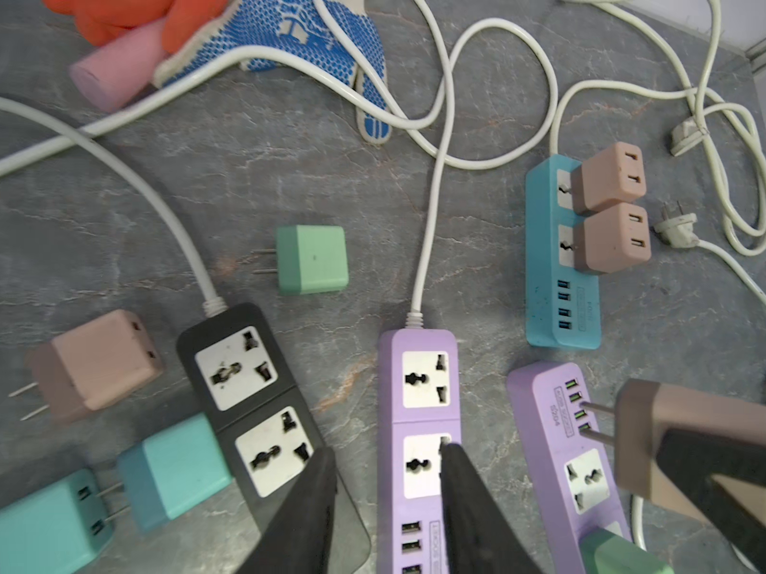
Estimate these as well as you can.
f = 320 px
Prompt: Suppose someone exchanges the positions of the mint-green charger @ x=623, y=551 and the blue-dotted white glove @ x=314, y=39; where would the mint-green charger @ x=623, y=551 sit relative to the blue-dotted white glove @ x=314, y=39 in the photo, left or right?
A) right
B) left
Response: B)

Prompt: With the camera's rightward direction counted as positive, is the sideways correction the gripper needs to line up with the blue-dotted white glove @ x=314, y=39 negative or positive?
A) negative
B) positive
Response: A)

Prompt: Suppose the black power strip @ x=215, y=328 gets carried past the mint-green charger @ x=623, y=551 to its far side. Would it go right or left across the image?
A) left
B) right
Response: B)

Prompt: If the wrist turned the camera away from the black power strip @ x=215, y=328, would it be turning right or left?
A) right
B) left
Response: A)

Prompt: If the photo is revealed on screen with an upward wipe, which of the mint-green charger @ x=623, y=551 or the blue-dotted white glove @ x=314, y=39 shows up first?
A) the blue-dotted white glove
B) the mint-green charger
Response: B)

